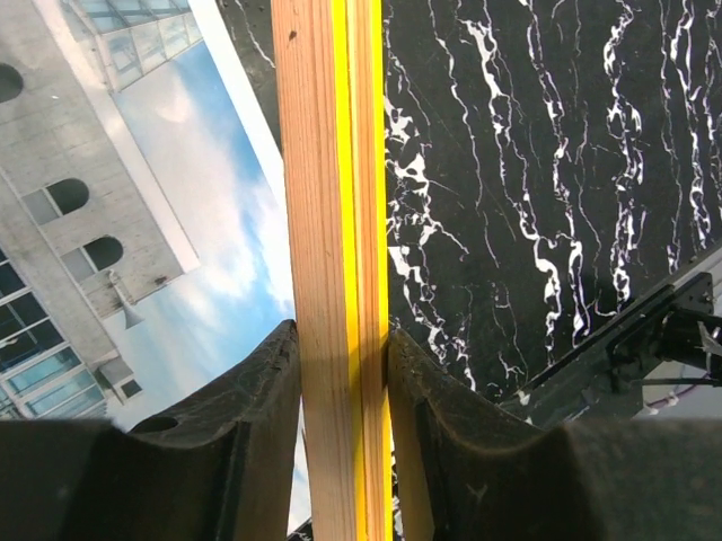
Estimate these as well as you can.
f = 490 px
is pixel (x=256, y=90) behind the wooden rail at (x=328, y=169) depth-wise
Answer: Yes.
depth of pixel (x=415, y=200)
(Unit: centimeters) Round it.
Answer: Looks like 38 centimeters.
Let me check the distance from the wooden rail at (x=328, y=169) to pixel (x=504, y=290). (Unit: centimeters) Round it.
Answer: It comes to 36 centimeters.
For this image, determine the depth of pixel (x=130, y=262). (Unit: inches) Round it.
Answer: I'd estimate 11 inches.
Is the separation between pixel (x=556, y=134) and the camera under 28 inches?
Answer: Yes.
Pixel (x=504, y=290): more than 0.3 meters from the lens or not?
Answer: Yes.
